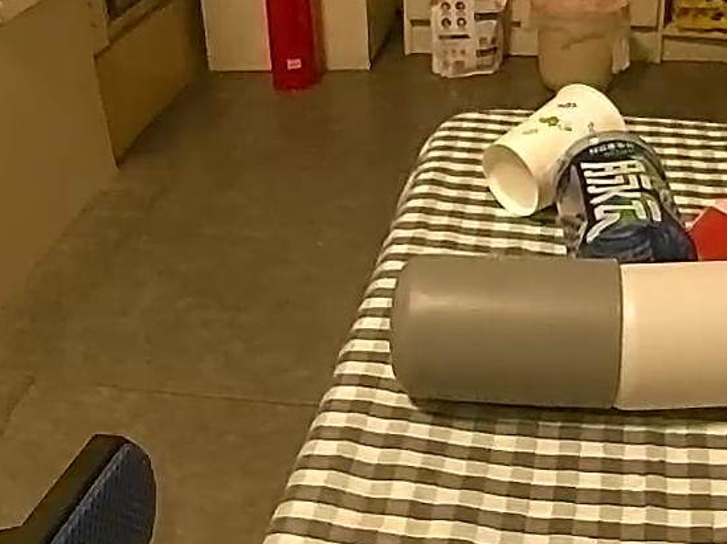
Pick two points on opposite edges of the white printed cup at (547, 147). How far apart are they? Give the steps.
Physical size ~ 10.1 cm
Opposite edges: (495, 199), (602, 94)
Size in pixels = sqrt((602 - 495)**2 + (199 - 94)**2) = 150 px
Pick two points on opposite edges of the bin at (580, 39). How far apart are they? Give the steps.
Physical size ~ 21.7 cm
Opposite edges: (538, 37), (628, 37)
Size in pixels = 628 - 538 = 90 px
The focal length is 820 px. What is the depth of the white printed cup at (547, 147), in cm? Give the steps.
Depth = focal length * physical size / size in pixels = 820 * 10.1 / 150 = 55.2 cm
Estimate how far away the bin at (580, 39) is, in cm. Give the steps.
Depth = focal length * physical size / size in pixels = 820 * 21.7 / 90 = 197.7 cm
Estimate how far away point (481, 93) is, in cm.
201.8
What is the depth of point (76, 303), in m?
1.263
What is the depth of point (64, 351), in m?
1.160
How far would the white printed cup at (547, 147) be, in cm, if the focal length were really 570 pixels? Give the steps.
Depth = focal length * physical size / size in pixels = 570 * 10.1 / 150 = 38.4 cm
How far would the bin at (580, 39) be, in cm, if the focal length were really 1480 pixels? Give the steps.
Depth = focal length * physical size / size in pixels = 1480 * 21.7 / 90 = 356.8 cm
